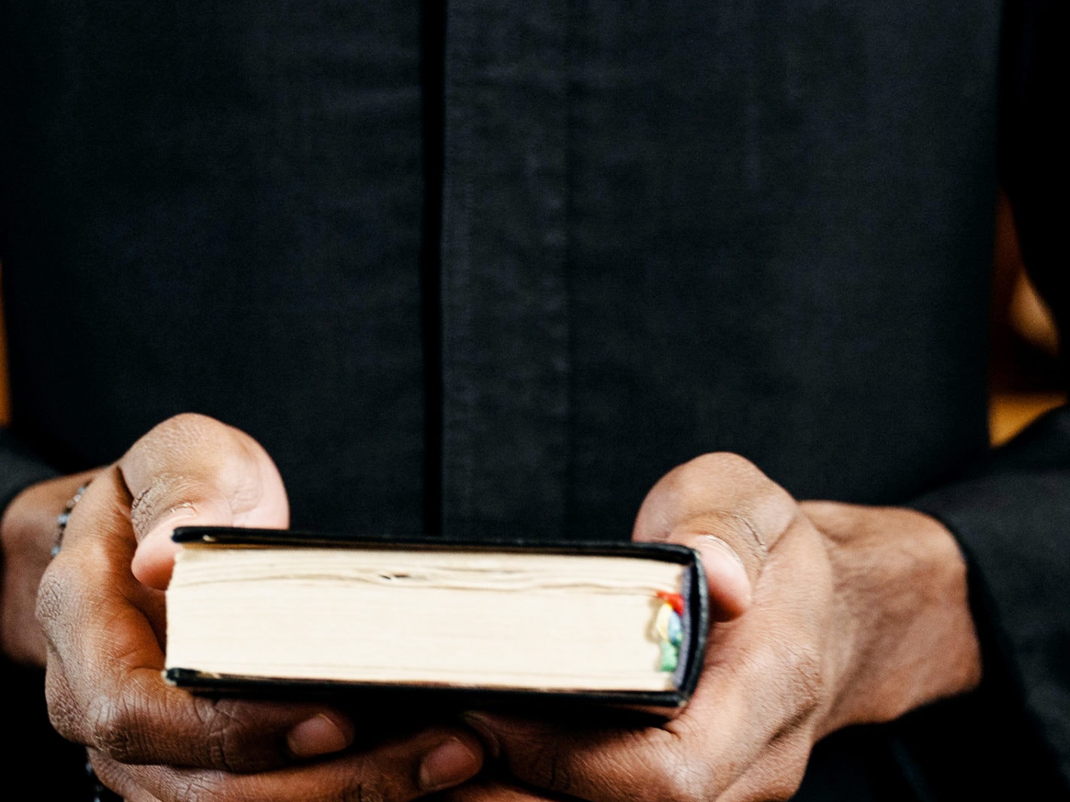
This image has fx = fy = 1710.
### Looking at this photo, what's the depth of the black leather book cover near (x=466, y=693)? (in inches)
14.0 in

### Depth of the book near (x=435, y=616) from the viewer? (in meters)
0.366 m

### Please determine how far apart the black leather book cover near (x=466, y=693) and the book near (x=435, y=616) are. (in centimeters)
1.9 cm

